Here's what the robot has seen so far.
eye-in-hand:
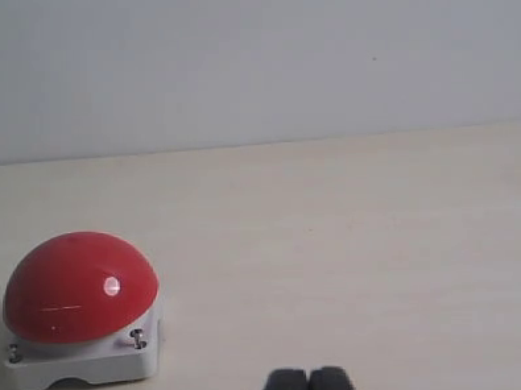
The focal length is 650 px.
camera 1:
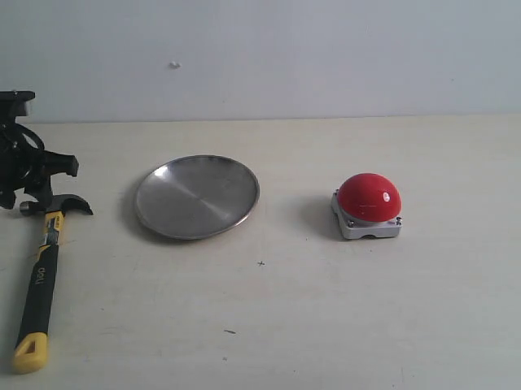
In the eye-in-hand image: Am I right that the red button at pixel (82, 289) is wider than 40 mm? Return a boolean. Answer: True
